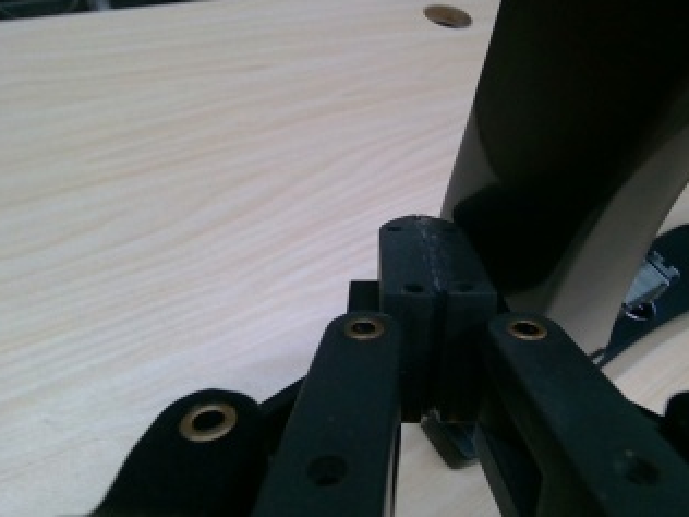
How far is point column 421, row 29 from me, looking through this camera? (Unit: millimeters) Roughly is fine. Tell me briefly.
Answer: Point column 421, row 29 sits about 439 millimetres away.
Is point column 513, row 326 less than 200 millimetres from the camera?
Answer: Yep.
How far away from the viewer does point column 413, row 485 sit? (Unit: millimeters) Roughly is fine. Tell me briefly.
Answer: Somewhere near 194 millimetres.
